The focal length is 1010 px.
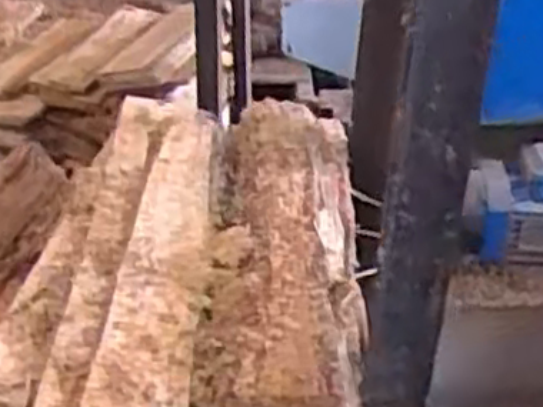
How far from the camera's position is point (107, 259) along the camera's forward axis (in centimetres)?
89.2

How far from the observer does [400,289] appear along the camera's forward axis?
67.7 centimetres

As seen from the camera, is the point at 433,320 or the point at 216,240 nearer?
the point at 433,320

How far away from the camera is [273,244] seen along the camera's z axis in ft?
2.790

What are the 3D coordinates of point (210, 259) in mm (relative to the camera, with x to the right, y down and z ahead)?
(-52, 48, 865)

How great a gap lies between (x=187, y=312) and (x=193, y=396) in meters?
0.093

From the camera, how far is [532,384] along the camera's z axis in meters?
1.804

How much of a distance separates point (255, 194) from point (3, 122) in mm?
1775

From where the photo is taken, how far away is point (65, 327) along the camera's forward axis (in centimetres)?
79.3

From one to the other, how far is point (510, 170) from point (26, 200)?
66.3 cm

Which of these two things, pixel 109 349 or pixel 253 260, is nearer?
pixel 109 349

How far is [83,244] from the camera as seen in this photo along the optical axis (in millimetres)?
898

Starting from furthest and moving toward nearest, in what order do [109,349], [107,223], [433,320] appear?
[107,223]
[109,349]
[433,320]

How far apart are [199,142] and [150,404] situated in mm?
393

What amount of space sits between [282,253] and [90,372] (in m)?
0.195

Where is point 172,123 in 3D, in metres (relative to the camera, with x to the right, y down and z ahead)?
(-0.105, -0.085, 1.068)

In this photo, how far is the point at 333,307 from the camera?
2.577 feet

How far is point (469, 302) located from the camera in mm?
1757

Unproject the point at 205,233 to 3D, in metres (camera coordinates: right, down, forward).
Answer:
(-0.059, 0.027, 0.898)

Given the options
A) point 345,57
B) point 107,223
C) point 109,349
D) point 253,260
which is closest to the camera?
point 109,349

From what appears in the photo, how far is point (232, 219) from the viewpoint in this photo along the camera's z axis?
3.016ft

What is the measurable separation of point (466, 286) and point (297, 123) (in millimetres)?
762

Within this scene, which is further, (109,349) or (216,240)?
(216,240)
